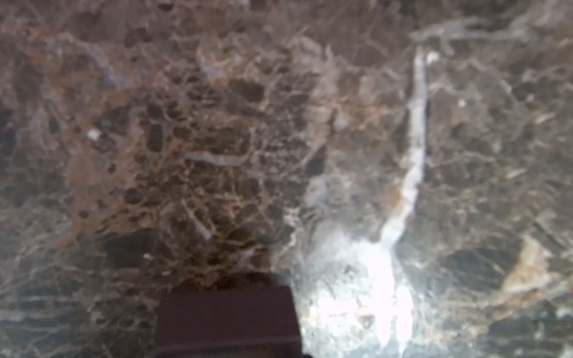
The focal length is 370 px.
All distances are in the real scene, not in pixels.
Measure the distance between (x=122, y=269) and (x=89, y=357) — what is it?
2.5 cm

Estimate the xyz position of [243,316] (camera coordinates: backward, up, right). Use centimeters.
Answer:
(-8.1, -2.8, -1.0)

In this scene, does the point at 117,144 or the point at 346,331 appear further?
the point at 346,331

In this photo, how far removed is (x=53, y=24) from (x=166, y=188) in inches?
1.55

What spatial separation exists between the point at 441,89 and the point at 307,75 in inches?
1.19

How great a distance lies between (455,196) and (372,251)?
2.3cm

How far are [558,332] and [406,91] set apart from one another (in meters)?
0.078

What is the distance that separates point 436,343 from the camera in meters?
0.108

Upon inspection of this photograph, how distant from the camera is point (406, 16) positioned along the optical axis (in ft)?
0.270

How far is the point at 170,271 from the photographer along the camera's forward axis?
88mm

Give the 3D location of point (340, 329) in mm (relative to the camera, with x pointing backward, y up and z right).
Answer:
(-101, -36, 13)

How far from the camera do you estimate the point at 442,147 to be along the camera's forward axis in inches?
3.63

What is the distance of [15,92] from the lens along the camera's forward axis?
0.071 m

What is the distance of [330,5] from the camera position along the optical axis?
0.079 meters

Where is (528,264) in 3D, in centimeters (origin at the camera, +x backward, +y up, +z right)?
(-10.6, -2.0, 6.0)

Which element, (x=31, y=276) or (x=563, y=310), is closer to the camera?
(x=31, y=276)

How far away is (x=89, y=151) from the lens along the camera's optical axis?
0.252 feet

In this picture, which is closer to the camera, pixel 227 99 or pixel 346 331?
pixel 227 99

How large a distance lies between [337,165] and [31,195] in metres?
0.070

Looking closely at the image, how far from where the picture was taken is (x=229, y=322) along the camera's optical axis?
79 mm

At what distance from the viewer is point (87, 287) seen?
8.5 centimetres
